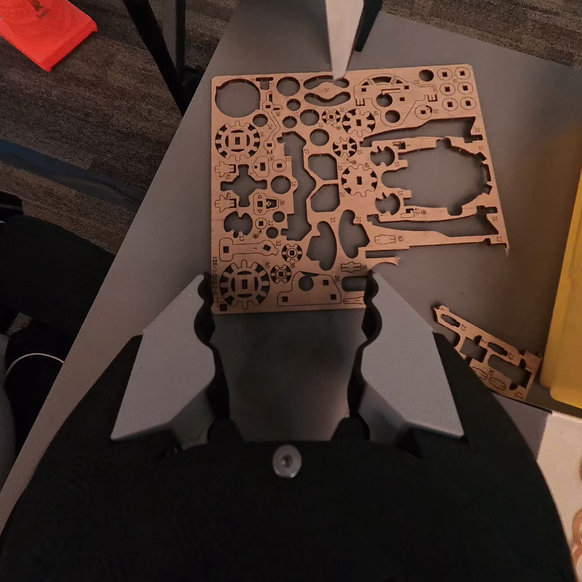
Q1. What's the depth of point (20, 486) in this frame? I need it in centimetres. Tell me briefly.
A1. It's roughly 13.4 centimeters from the lens.

Q2. What's the depth of point (20, 259) in this frame? I need it in centimetres. Tell me briefly.
A2. It's roughly 26.1 centimeters from the lens.

Q3. What's the depth of point (219, 205) in this frame? I need it in centimetres. Tell me briefly.
A3. It's roughly 15.6 centimeters from the lens.

Q4. What's the depth of point (294, 530) in this frame? I need it in centimetres. Tell me briefly.
A4. It's roughly 4.1 centimeters from the lens.

Q5. What's the depth of point (290, 324) in this frame? I need it in centimetres. Tell me briefly.
A5. It's roughly 14.8 centimeters from the lens.

Q6. What's the depth of point (91, 256) in this frame? I need it in centimetres. Tell me briefly.
A6. It's roughly 26.3 centimeters from the lens.

Q7. What depth does the camera see point (252, 429) at? I need it in centimetres. Tell me briefly.
A7. Around 13.9 centimeters.

